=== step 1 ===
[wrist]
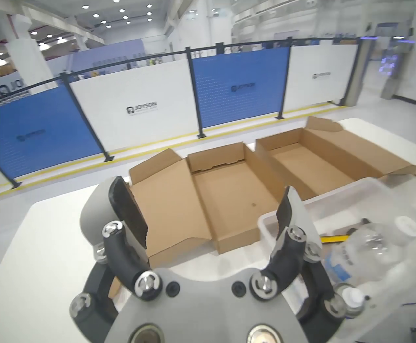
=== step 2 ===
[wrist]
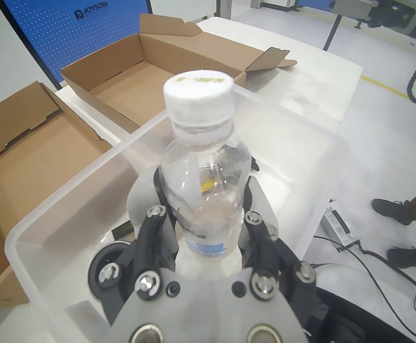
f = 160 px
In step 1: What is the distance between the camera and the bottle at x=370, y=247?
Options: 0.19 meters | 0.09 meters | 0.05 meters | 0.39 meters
0.19 meters
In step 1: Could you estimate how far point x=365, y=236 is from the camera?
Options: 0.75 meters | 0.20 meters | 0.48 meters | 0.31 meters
0.20 meters
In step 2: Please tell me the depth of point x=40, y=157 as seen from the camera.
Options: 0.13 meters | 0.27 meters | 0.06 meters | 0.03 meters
0.27 meters
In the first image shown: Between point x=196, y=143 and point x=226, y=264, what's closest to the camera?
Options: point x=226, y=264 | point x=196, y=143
point x=226, y=264
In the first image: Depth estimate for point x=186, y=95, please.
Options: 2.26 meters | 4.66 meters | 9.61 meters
2.26 meters
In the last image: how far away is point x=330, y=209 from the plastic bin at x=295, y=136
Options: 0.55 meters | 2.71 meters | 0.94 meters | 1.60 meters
0.94 meters
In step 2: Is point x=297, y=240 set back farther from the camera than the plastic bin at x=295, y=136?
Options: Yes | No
No
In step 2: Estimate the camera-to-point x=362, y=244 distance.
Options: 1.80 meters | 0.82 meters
0.82 meters
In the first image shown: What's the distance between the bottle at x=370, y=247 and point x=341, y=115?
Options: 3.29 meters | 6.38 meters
3.29 meters
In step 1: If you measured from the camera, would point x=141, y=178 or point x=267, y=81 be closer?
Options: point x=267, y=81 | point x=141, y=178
point x=141, y=178
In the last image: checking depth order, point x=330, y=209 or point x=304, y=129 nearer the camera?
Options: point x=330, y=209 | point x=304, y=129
point x=304, y=129
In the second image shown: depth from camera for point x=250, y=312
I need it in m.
0.05 meters
